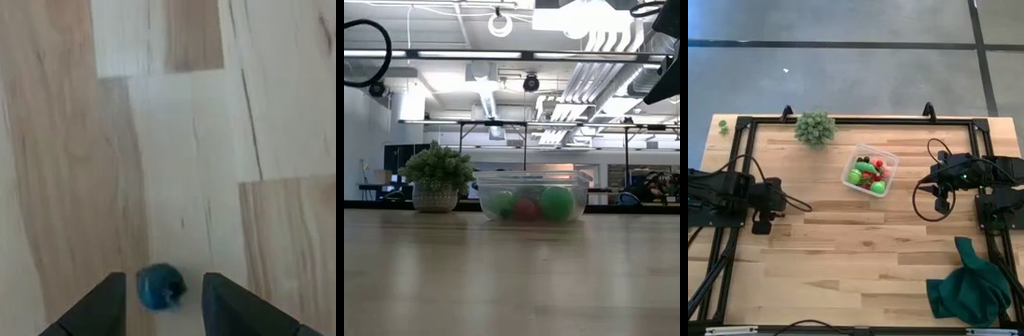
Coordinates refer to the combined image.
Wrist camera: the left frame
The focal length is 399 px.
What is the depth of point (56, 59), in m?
0.14
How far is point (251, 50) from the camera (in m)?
0.14
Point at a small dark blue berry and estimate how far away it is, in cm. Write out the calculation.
Location: (161, 287)
Edges: (137, 292), (184, 281)
Span in pixels = sqrt((184 - 137)^2 + (292 - 281)^2) = 48 px
Physical span ≈ 1.5 cm
Depth = focal length * physical span / span in pixels = 399 * 1.5 / 48 = 12.5 cm
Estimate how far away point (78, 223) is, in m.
0.13
